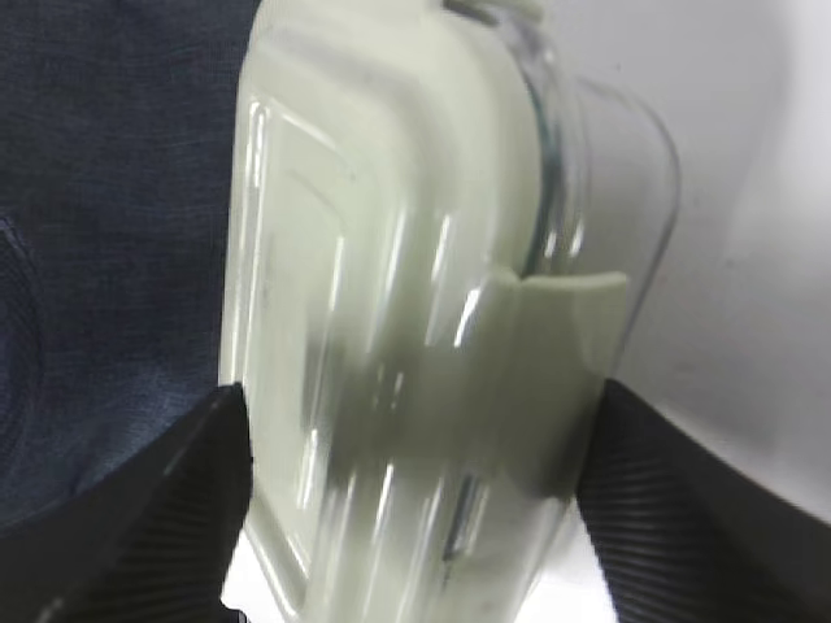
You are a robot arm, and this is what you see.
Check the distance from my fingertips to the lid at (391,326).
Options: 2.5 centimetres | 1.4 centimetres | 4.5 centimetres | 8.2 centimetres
2.5 centimetres
